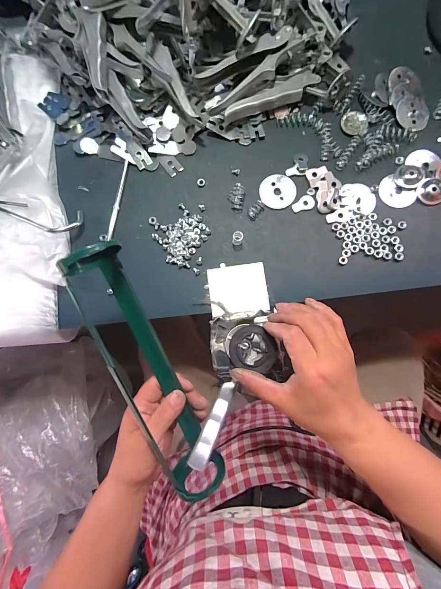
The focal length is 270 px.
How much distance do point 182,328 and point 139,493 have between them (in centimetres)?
29.1

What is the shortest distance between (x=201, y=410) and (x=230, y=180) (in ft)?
0.942

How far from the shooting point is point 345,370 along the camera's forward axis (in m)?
0.248

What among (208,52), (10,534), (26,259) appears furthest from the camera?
(10,534)

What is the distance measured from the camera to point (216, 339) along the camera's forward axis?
0.309m

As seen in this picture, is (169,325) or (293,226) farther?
(169,325)

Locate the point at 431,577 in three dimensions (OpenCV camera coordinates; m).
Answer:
(0.156, 0.210, 0.209)

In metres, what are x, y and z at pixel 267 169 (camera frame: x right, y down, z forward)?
(0.063, -0.168, 0.367)

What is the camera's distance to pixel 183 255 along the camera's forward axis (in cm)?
35.2

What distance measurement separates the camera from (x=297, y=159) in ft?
1.198

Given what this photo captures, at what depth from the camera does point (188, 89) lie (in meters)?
0.389

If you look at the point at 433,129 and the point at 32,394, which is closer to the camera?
the point at 433,129

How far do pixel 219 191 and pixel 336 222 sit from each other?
0.156m

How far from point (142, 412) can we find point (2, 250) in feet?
0.893

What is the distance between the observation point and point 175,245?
353 millimetres

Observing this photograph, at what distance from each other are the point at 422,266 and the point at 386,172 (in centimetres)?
12.9

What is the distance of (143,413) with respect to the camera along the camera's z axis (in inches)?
11.08

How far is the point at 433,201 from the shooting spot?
350 millimetres

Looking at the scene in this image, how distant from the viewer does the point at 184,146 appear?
14.77 inches

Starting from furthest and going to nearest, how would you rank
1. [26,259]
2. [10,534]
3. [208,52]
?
[10,534] → [208,52] → [26,259]

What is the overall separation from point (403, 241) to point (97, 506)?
0.445 meters

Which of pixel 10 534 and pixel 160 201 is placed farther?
pixel 10 534

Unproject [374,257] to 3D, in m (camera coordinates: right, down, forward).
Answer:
(0.191, -0.046, 0.344)
